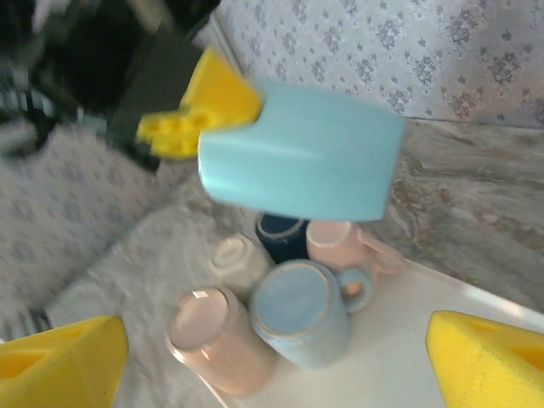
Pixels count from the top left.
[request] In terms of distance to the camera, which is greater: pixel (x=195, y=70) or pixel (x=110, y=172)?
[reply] pixel (x=110, y=172)
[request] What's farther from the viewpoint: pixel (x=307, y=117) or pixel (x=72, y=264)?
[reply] pixel (x=72, y=264)
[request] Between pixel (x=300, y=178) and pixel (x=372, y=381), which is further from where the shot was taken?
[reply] pixel (x=372, y=381)
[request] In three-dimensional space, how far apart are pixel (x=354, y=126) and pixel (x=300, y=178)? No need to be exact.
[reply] 4 centimetres
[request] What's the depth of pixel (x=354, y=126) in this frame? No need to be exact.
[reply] 17 centimetres
